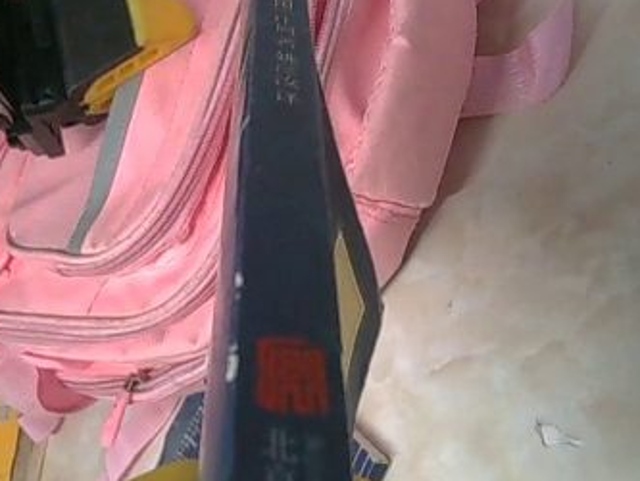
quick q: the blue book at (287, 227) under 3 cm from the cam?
No.

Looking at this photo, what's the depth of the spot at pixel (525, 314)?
27.4 cm.

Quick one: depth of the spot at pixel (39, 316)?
37.5 cm.

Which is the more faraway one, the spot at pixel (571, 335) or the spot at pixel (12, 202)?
The spot at pixel (12, 202).

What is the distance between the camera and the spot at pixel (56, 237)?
35.6 cm.

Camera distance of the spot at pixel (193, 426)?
38.8 cm.

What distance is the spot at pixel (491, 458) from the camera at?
26.9 cm.

